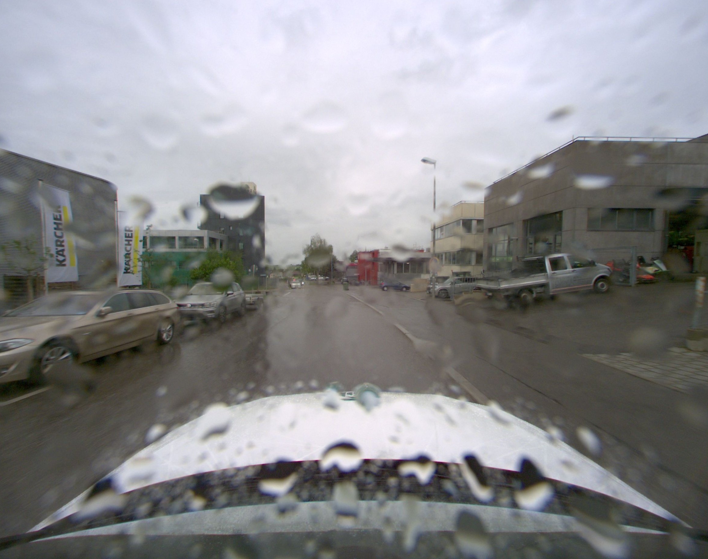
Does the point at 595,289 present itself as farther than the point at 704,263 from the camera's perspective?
No

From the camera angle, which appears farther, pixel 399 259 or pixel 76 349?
pixel 399 259

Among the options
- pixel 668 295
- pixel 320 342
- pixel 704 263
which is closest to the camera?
pixel 320 342

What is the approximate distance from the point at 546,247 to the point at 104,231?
107 ft

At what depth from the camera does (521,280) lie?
495 inches

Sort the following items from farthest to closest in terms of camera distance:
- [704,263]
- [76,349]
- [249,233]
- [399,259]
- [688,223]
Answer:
1. [249,233]
2. [399,259]
3. [688,223]
4. [704,263]
5. [76,349]

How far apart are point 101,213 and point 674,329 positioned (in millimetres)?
26650

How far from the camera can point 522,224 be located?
2062 centimetres

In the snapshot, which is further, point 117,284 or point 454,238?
point 454,238

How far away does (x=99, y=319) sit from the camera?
5.54 metres

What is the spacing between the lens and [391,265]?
56.6m

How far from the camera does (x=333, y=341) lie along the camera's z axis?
745 cm

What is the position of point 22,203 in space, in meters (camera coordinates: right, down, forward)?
(-16.67, -3.79, 14.46)

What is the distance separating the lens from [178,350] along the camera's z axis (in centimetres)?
999

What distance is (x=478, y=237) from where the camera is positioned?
31.1m

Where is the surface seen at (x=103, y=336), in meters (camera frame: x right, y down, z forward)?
(-4.84, 1.09, 5.59)

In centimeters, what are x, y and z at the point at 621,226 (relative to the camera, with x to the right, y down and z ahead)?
(1471, -287, 1649)

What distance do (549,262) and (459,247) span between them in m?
19.2

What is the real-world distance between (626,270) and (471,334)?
40.2 ft

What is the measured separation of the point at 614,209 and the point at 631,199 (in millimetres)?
850

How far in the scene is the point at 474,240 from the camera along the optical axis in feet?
102

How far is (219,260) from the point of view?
19.5 metres

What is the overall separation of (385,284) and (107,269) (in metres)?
28.3
